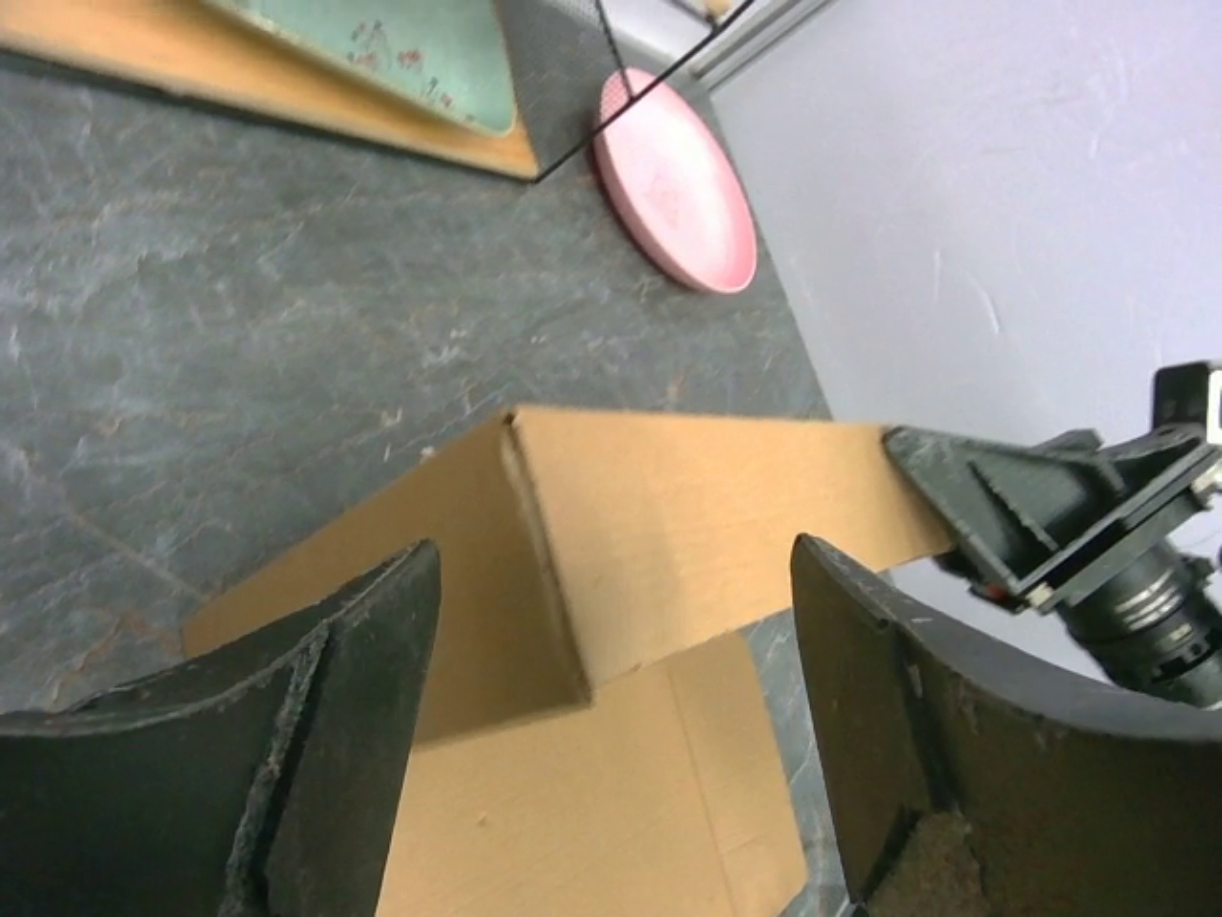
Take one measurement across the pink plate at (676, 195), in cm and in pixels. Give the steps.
True span ≈ 17.0 cm
Edges: (628, 113), (737, 290)
Apparent span = sqrt((737 - 628)^2 + (290 - 113)^2) = 208 px
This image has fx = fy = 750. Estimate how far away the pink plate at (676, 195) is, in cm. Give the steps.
Distance from the camera = focal length * true span / apparent span = 750 * 17.0 / 208 = 61.3 cm
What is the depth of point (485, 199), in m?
0.458
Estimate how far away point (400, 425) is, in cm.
35.8
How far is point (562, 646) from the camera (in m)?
0.147
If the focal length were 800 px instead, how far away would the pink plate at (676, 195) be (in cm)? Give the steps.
Distance from the camera = focal length * true span / apparent span = 800 * 17.0 / 208 = 65.4 cm
